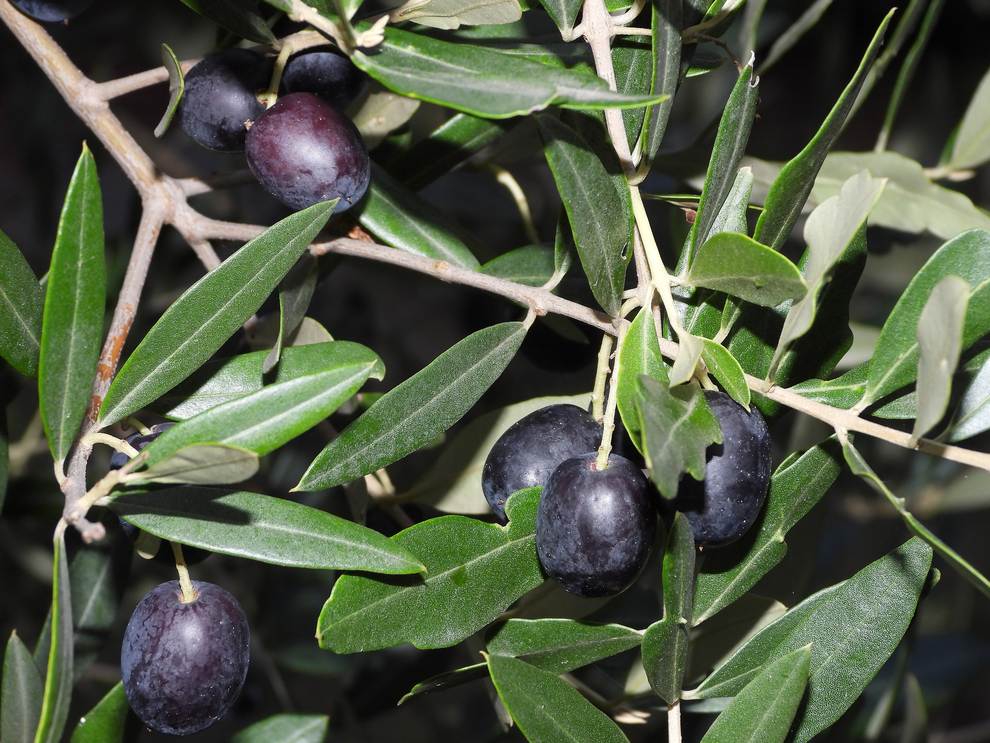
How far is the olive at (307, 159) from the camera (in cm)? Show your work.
Edge pixels: (245, 152), (367, 152)
True size ~ 1.8 cm
Apparent size = 367 - 245 = 122 px
Focal length ~ 4150 px
Distance = focal length * true size / apparent size = 4150 * 1.8 / 122 = 61.2 cm
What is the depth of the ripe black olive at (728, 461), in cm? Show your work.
Edge pixels: (756, 406), (703, 546)
True size ~ 2.4 cm
Apparent size = sqrt((756 - 703)**2 + (546 - 406)**2) = 150 px
Distance = focal length * true size / apparent size = 4150 * 2.4 / 150 = 66.4 cm
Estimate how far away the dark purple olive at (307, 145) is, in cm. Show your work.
Edge pixels: (245, 152), (367, 152)
True size ~ 1.8 cm
Apparent size = 367 - 245 = 122 px
Distance = focal length * true size / apparent size = 4150 * 1.8 / 122 = 61.2 cm
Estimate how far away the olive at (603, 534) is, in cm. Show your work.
Edge pixels: (596, 453), (596, 597)
True size ~ 2.3 cm
Apparent size = 597 - 453 = 144 px
Distance = focal length * true size / apparent size = 4150 * 2.3 / 144 = 66.3 cm
